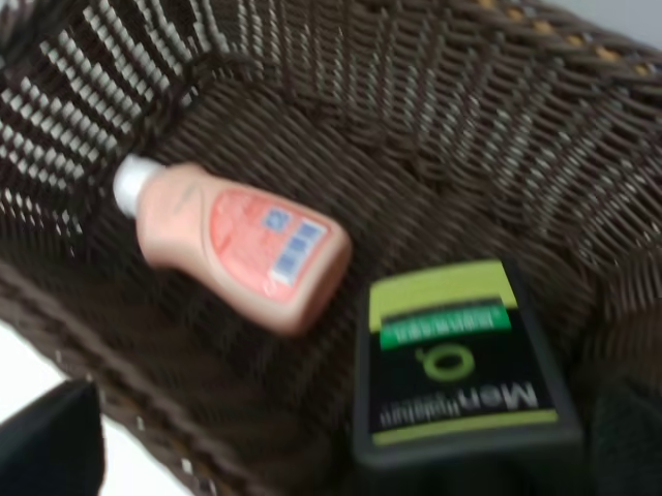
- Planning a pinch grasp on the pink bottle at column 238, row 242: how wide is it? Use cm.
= 4.5
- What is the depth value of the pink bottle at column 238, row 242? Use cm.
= 25.2
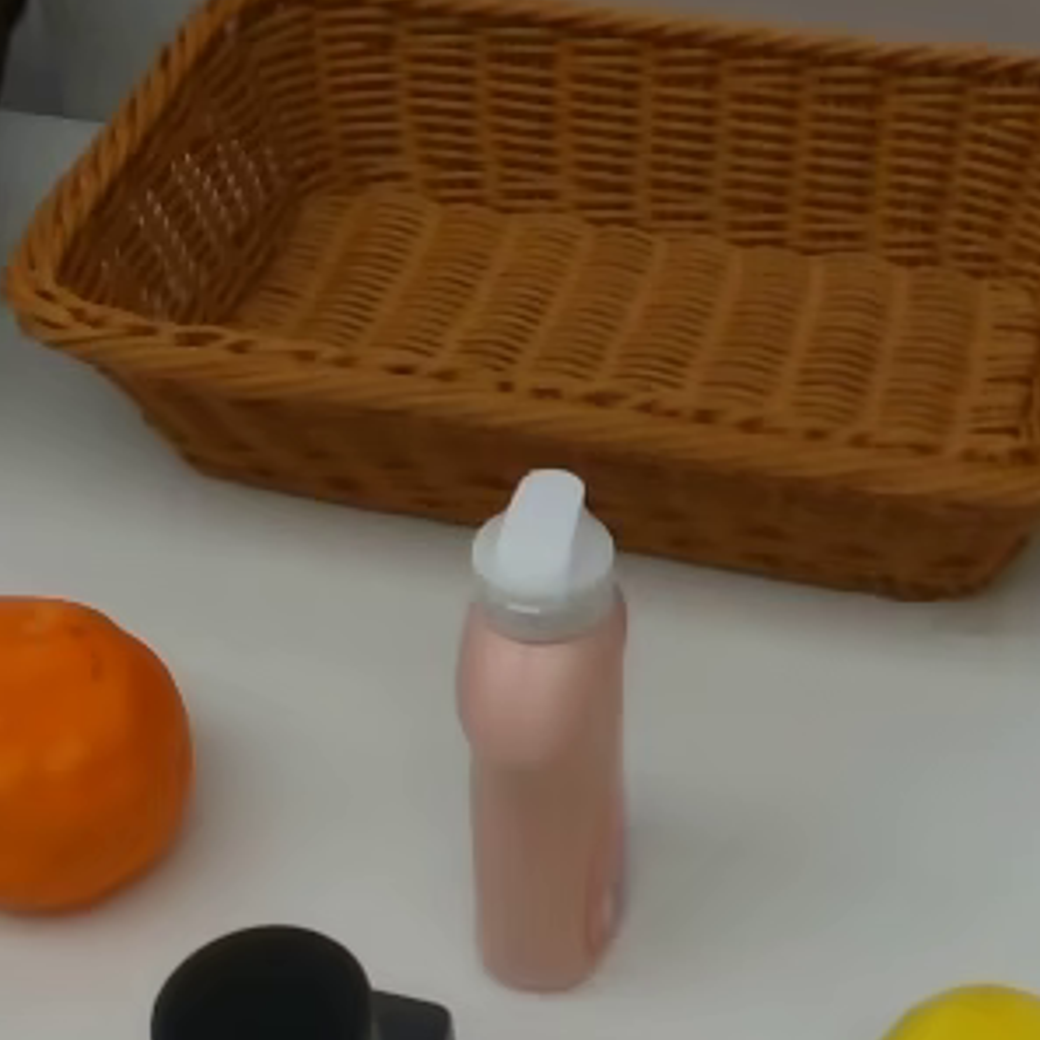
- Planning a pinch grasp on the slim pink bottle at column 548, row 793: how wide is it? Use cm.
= 3.3
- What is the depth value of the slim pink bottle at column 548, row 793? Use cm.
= 42.1
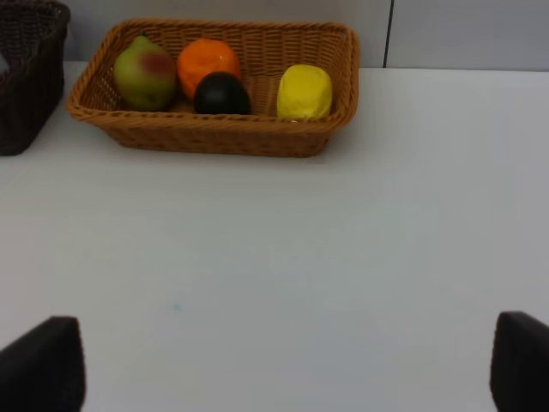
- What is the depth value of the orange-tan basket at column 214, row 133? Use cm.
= 51.3
